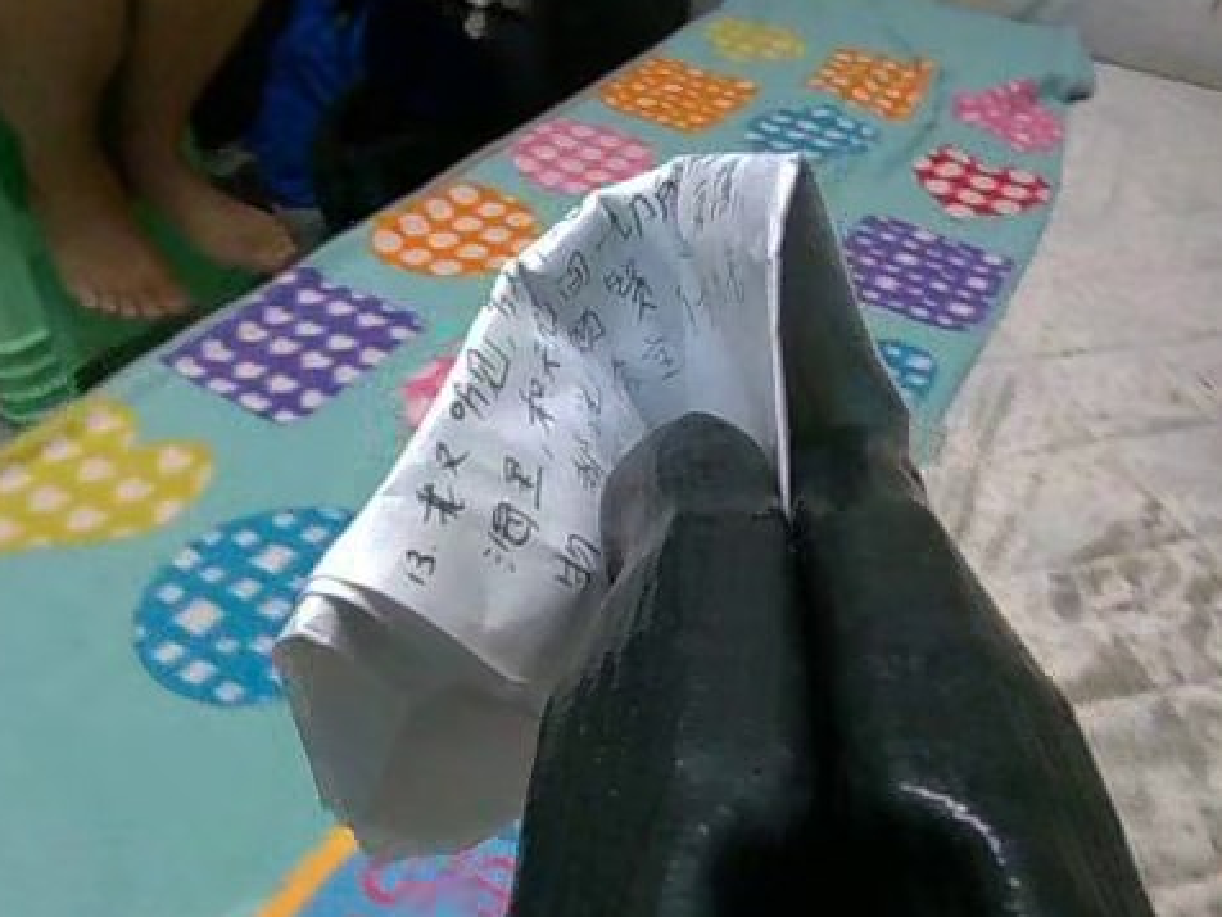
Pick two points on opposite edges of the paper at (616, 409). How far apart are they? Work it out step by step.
Physical size ≈ 7.1 cm
Edges: (319, 786), (794, 186)
Apparent size = √((794 − 319)² + (786 − 186)²) = 765 px
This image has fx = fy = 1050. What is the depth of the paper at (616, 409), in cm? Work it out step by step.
Depth = focal length × physical size / apparent size = 1050 × 7.1 / 765 = 9.7 cm
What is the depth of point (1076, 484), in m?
0.668
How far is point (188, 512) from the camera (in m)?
0.591
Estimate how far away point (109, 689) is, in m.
0.499
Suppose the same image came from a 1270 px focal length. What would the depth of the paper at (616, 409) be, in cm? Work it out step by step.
Depth = focal length × physical size / apparent size = 1270 × 7.1 / 765 = 11.8 cm
